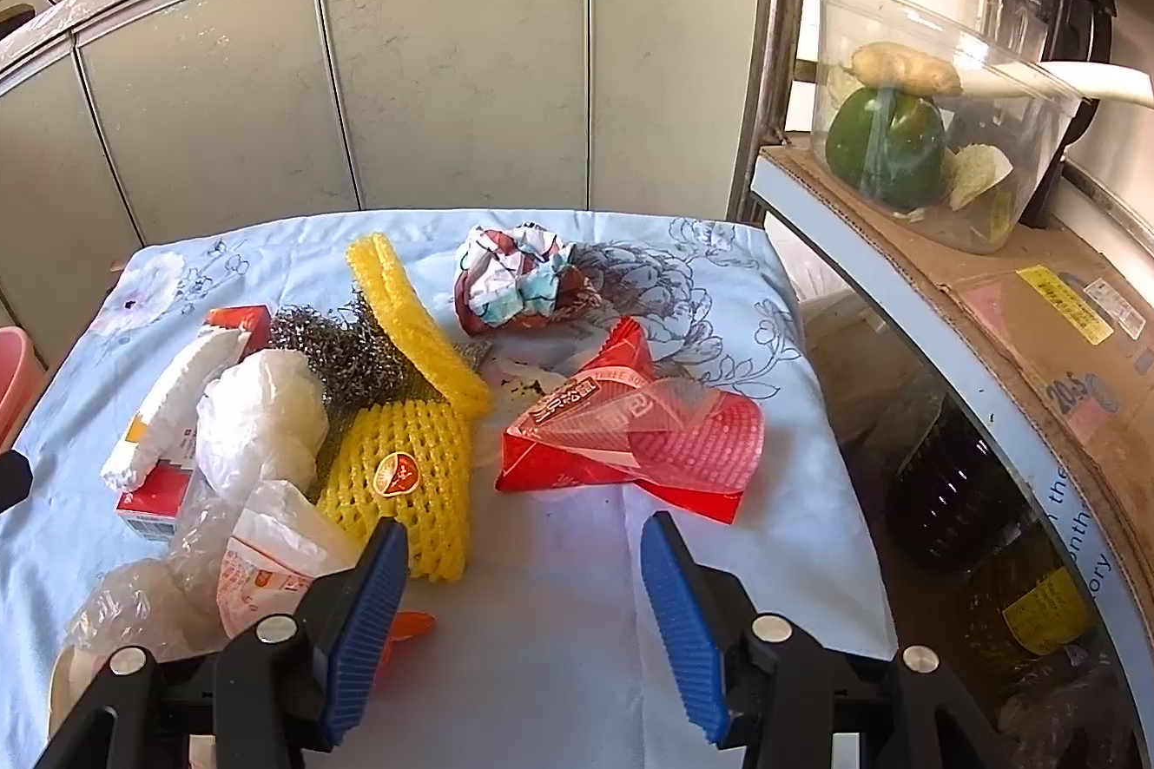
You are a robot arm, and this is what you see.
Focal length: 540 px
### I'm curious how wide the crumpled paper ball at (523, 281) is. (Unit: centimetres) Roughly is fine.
6 centimetres.

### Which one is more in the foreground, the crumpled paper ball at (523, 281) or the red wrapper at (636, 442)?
The red wrapper.

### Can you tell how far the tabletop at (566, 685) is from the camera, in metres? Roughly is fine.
0.16 metres.

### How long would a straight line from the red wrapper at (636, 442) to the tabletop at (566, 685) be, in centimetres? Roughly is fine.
9 centimetres.

